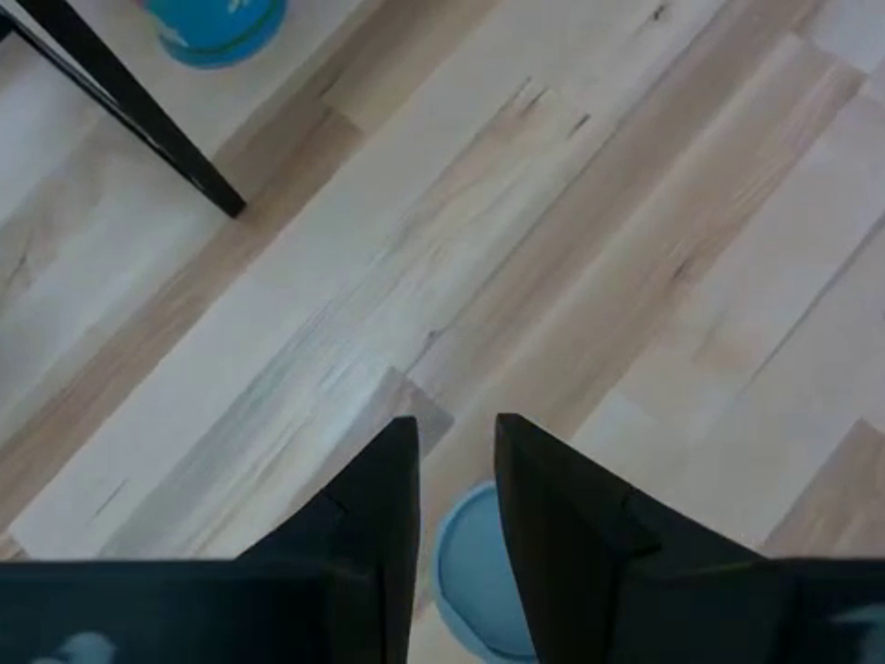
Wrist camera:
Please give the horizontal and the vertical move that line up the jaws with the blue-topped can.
0.093 m to the left and 0.094 m up in the tool frame.
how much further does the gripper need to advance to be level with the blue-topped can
The blue-topped can is 0.198 m ahead.
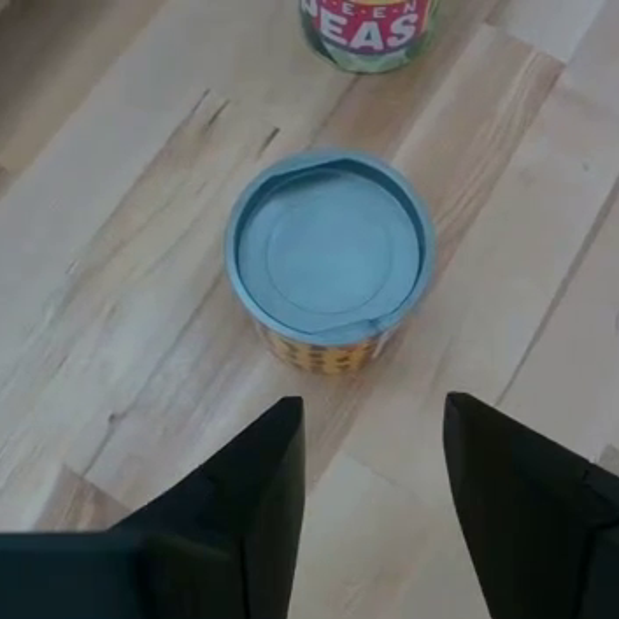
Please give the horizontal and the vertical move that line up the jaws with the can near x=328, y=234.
0.008 m to the left and 0.019 m up in the tool frame.
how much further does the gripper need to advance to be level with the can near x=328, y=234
The can near x=328, y=234 is 0.087 m ahead.
